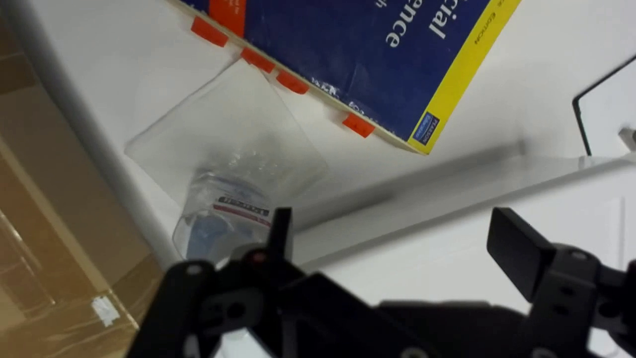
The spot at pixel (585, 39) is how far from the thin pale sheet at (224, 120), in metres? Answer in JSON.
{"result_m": 0.367}
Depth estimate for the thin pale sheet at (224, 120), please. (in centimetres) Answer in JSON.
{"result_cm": 30.4}
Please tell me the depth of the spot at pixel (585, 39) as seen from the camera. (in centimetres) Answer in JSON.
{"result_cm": 37.0}
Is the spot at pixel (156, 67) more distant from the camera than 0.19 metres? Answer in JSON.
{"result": true}
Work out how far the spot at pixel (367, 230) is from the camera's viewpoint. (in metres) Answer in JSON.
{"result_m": 0.266}
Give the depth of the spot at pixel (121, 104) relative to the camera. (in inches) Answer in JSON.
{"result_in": 11.1}
